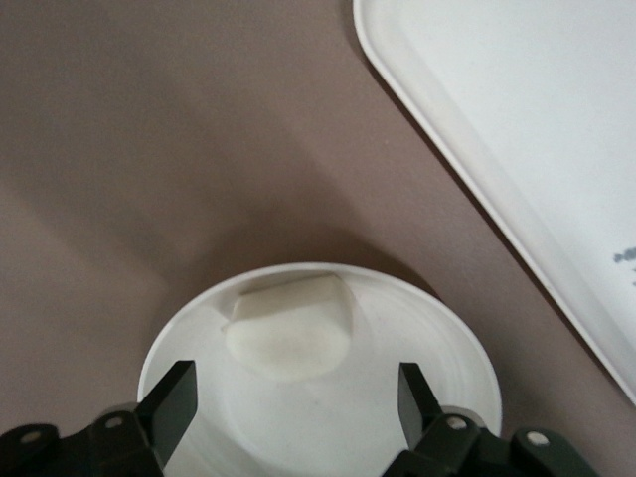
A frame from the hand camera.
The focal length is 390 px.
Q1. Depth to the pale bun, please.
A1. about 199 mm

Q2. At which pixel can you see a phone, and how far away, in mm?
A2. no phone visible

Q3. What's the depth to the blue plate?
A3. no blue plate visible

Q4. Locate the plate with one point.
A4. (329, 427)

